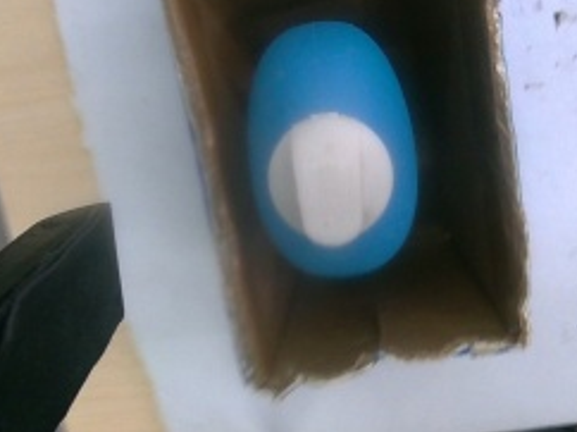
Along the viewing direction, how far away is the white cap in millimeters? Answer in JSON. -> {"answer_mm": 126}
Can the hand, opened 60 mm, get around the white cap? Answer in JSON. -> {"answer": true}
